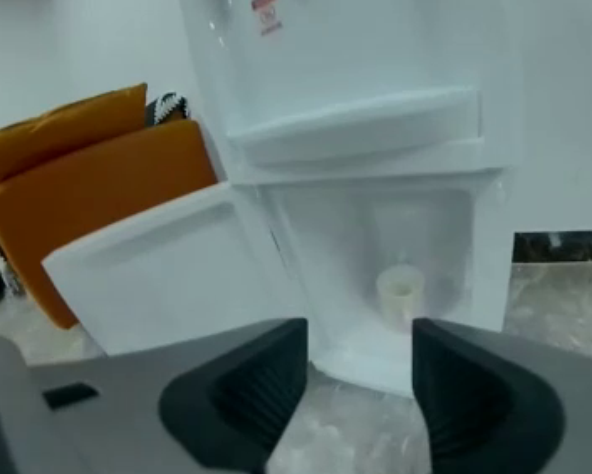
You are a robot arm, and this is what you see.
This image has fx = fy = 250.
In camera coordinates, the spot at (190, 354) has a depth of 77mm.
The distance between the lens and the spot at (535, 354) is 55mm.
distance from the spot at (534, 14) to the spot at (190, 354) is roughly 609mm
